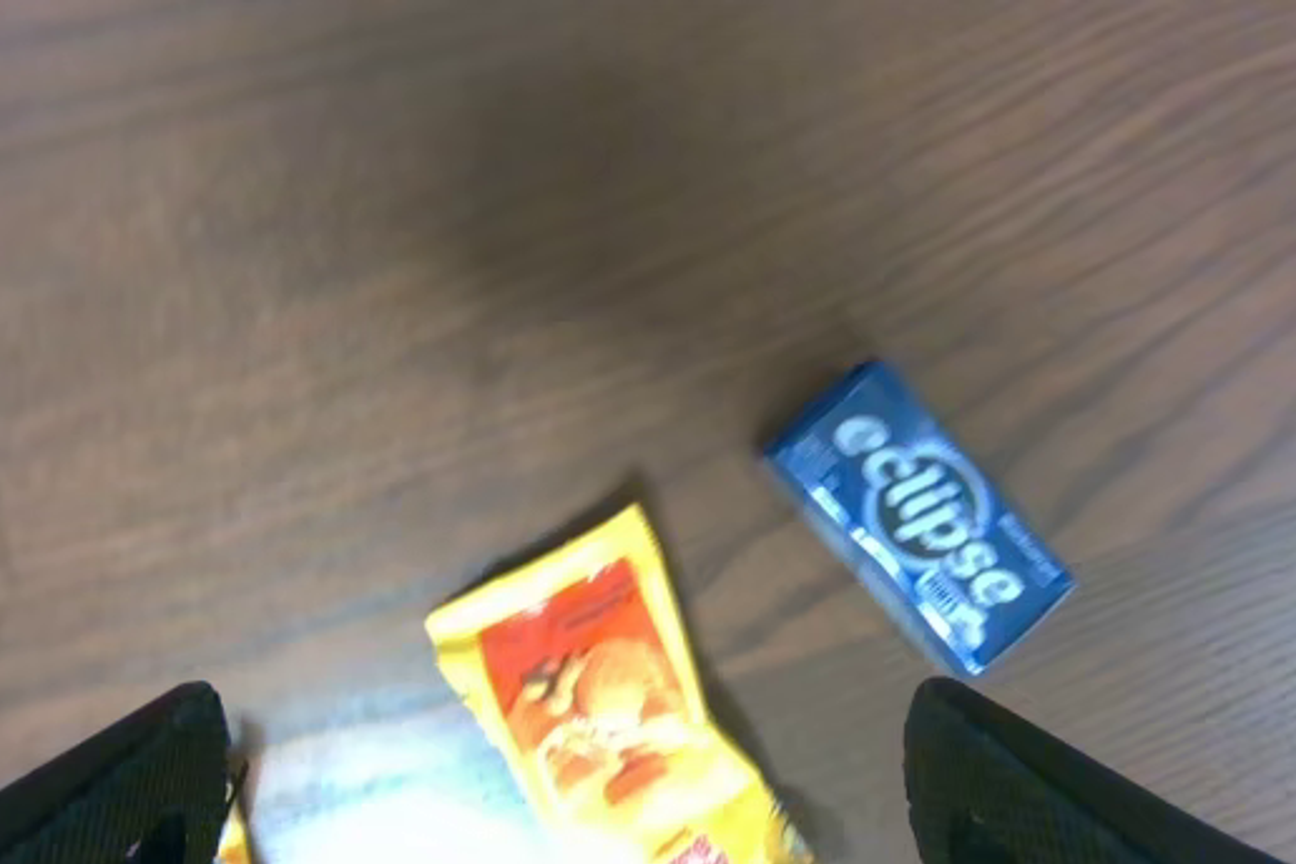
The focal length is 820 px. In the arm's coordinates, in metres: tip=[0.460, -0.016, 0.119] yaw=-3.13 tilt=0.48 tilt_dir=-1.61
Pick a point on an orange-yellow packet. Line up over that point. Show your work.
Orange-yellow packet: pixel (614, 679)
Where the gripper would land: (544, 609)
Error right in the image ≈ 0.017 m
Error up in the image ≈ -0.015 m
Image right, in the arm's axes = (cos(yaw), sin(yaw)) = (cos(-3.13), sin(-3.13)) = (-1.000, -0.012)
Image up, in the arm's axes = (-sin(yaw), cos(yaw)) = (0.012, -1.000)
Move = error right · image right + error up · image up = 0.017 · (-1.000, -0.012) + (-0.015) · (0.012, -1.000) = (-0.017, 0.015) m
Goal = tip + move = (0.460, -0.016) + (-0.017, 0.015) = (0.443, -0.001) m
Distance to move = √((-0.017)² + 0.015²) = 0.023 m
Lined up to begin with (within 0.02 m)? 0.023 ≥ 0.02, so no
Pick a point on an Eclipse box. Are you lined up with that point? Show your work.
Eclipse box: pixel (920, 513)
Where the gripper would land: (544, 609)
Error right in the image ≈ 0.094 m
Error up in the image ≈ 0.025 m
Image right, in the arm's axes = (cos(yaw), sin(yaw)) = (cos(-3.13), sin(-3.13)) = (-1.000, -0.012)
Image up, in the arm's axes = (-sin(yaw), cos(yaw)) = (0.012, -1.000)
Move = error right · image right + error up · image up = 0.094 · (-1.000, -0.012) + 0.025 · (0.012, -1.000) = (-0.094, -0.026) m
Goal = tip + move = (0.460, -0.016) + (-0.094, -0.026) = (0.366, -0.042) m
Distance to move = √((-0.094)² + (-0.026)²) = 0.098 m
Lined up (within 0.02 m)? 0.098 ≥ 0.02, so no
